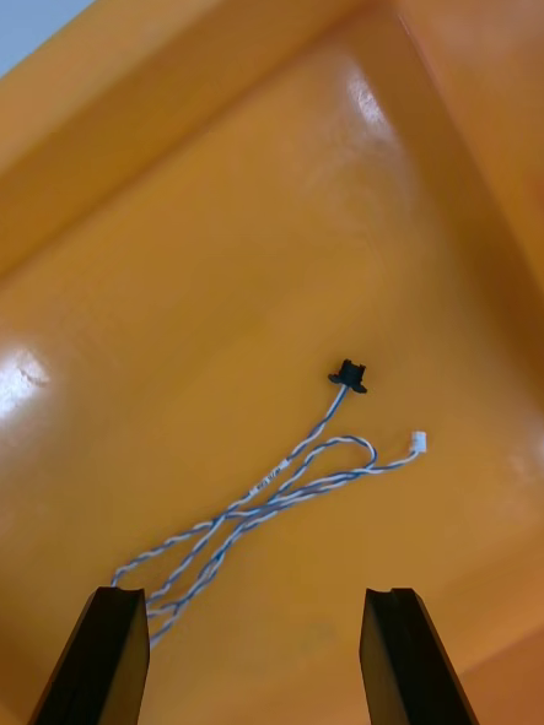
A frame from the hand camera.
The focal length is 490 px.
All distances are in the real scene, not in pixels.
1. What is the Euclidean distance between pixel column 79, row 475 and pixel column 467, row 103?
Approximately 8.0 in.
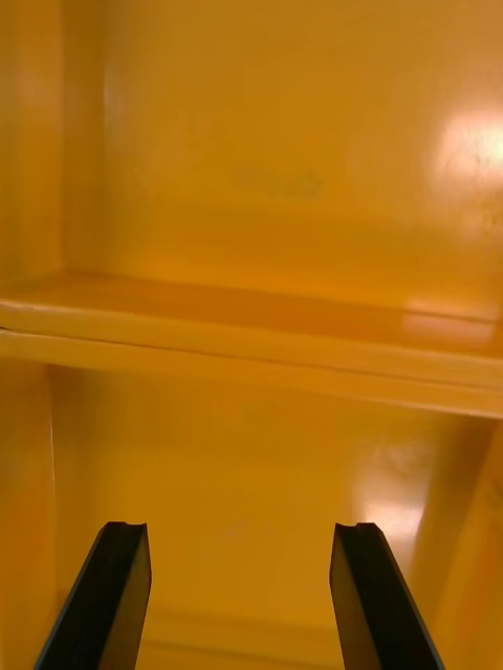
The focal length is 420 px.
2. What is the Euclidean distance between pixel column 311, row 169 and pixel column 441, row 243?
Approximately 3.5 in.
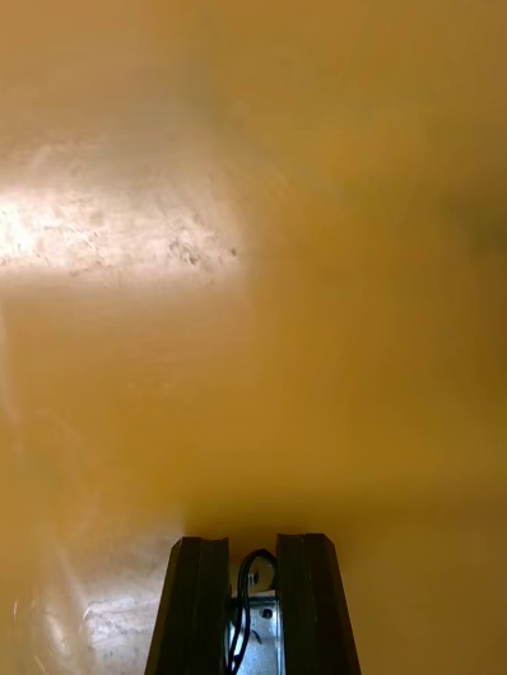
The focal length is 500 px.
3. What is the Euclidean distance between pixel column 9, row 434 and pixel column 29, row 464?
Approximately 0.3 in.
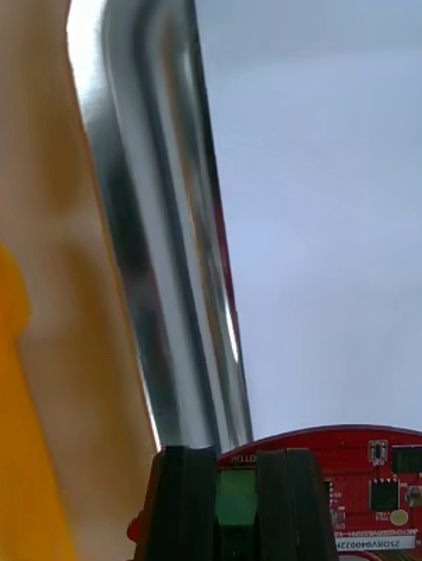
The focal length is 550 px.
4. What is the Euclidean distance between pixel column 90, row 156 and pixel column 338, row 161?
Approximately 3.0 in.
